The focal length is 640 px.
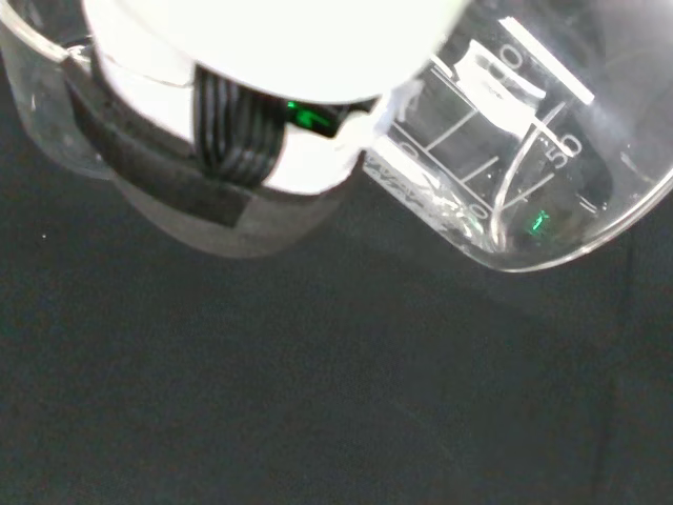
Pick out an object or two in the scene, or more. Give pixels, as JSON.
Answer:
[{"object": "held beaker", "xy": [536, 146]}]

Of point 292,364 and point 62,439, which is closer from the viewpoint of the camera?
point 62,439

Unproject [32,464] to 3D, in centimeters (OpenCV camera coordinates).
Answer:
(-10.3, 7.1, 21.8)

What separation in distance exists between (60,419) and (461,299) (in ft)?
0.56

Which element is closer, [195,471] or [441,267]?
[195,471]

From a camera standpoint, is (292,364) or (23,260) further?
(292,364)

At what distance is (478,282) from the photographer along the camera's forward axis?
0.985ft

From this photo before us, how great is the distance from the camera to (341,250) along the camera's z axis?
277mm

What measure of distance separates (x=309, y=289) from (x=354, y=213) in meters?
0.04

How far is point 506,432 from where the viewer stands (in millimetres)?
290

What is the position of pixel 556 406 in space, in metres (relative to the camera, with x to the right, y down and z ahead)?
(0.102, 0.072, 0.303)

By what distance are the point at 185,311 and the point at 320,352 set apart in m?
0.06

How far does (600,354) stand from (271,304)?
16.9cm

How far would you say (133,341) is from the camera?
9.35 inches

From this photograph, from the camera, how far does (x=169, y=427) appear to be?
0.24 metres

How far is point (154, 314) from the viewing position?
0.24 metres

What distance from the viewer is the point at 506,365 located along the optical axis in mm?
297

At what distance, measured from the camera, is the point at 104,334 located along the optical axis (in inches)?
9.23
